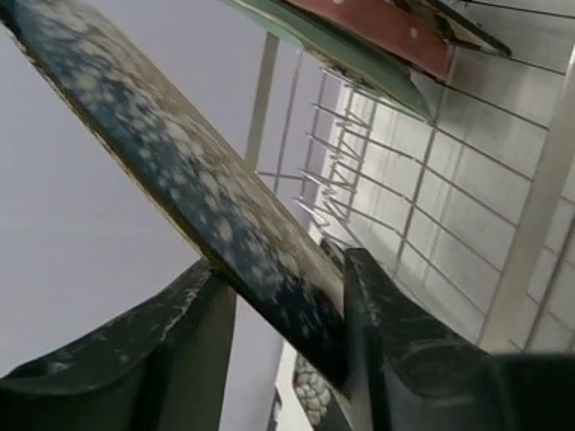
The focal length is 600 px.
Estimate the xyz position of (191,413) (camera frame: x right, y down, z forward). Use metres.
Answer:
(-0.015, 0.031, 0.094)

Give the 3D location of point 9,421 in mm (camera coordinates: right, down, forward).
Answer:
(-21, 15, 46)

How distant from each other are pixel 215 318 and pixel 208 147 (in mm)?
48

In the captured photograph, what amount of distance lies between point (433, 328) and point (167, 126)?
0.079 meters

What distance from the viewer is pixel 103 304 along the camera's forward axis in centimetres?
70.7

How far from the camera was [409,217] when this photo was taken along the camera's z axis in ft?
1.627

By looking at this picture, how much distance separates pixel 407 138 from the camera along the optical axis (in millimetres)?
514

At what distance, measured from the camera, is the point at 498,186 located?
1.293ft

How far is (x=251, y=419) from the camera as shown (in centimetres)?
84.3

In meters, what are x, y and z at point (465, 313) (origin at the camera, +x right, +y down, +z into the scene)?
(0.127, 0.070, 0.422)

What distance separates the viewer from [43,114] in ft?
1.968

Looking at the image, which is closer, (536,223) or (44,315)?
(536,223)

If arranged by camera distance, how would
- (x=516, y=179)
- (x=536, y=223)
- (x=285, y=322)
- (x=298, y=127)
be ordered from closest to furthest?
(x=285, y=322), (x=536, y=223), (x=516, y=179), (x=298, y=127)

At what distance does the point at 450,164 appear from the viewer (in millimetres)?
450

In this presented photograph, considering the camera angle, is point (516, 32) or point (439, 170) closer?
point (516, 32)

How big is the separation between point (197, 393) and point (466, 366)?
1.82 inches

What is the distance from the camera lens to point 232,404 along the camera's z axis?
82.4 centimetres

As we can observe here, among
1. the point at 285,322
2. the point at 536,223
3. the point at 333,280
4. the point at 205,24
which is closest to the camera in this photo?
the point at 285,322

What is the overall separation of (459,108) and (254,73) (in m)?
0.275

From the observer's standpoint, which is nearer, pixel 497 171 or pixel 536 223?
pixel 536 223

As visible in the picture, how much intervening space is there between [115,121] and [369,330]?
0.072m

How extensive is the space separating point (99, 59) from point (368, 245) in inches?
17.99

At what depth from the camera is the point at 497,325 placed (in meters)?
0.215
